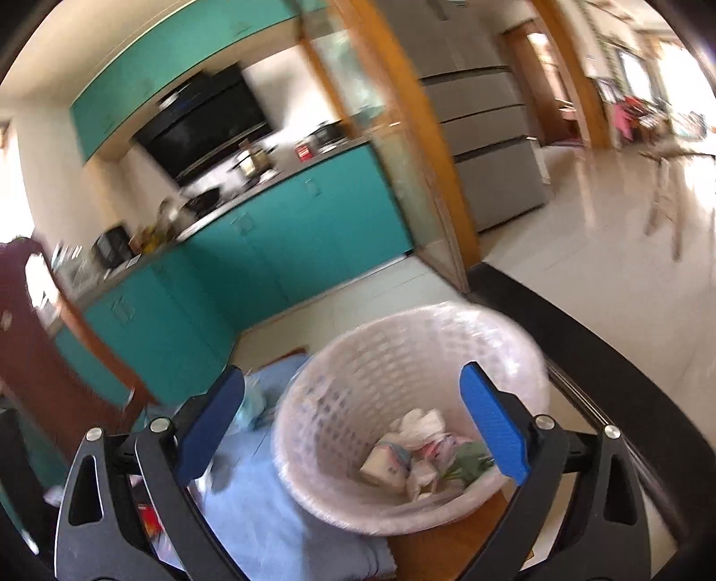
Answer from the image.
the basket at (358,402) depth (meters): 0.376
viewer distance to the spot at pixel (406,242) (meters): 1.663
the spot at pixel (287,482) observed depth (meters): 0.198
